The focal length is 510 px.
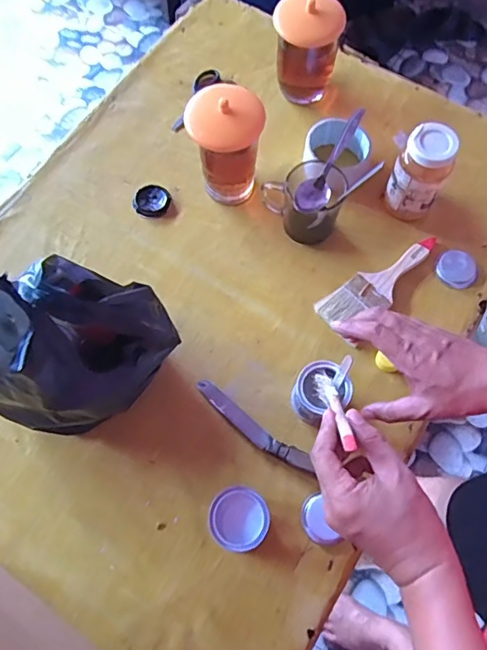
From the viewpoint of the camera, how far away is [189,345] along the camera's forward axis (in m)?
0.60

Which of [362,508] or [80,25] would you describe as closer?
[362,508]

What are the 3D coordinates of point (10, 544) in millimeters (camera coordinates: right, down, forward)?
(-238, 224, 520)

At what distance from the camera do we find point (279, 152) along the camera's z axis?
0.70 metres

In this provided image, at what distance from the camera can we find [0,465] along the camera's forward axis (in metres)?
0.55

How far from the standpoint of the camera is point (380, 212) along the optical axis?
66.7 cm

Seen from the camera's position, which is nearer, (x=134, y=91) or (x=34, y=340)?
(x=34, y=340)

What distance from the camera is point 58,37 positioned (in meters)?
1.78

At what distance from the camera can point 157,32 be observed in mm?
1740

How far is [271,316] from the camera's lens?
2.022ft

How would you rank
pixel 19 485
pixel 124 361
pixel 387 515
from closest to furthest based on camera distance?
pixel 387 515 < pixel 124 361 < pixel 19 485

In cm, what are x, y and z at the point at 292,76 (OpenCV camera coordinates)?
(6.8, -34.6, 70.9)

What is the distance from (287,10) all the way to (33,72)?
141.2cm

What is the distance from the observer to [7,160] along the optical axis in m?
1.58

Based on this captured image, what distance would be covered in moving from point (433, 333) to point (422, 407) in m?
0.07

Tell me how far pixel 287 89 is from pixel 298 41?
10.2cm

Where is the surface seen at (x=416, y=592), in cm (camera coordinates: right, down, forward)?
(12.4, 19.1, 36.5)

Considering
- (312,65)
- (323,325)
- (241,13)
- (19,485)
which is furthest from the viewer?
(241,13)

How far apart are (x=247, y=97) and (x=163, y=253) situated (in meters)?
0.21

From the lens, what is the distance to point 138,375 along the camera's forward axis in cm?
44.9

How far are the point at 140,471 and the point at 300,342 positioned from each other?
233mm

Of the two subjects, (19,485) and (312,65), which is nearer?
(19,485)

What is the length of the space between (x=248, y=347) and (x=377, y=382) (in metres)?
0.15
